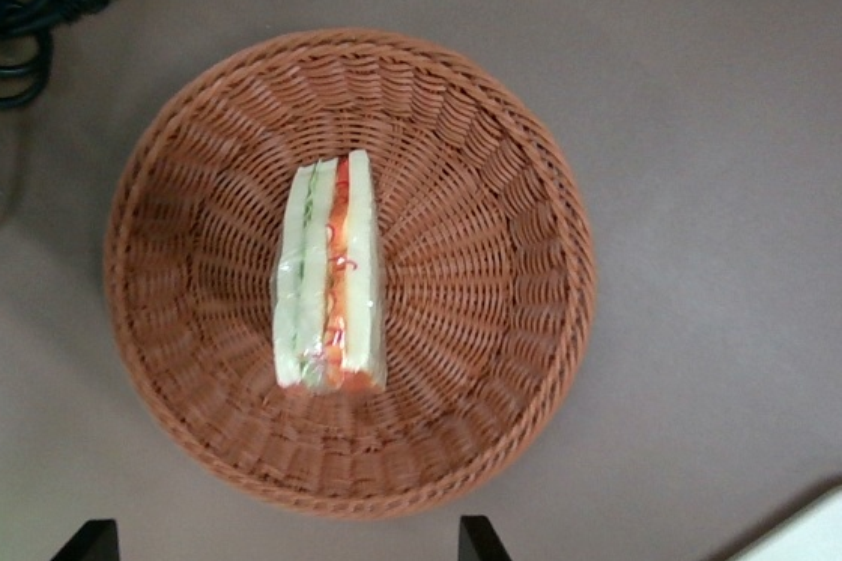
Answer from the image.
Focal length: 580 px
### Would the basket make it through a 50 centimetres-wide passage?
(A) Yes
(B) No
(A)

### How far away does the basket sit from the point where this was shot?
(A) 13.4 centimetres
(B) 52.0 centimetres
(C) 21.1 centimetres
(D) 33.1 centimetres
(D)

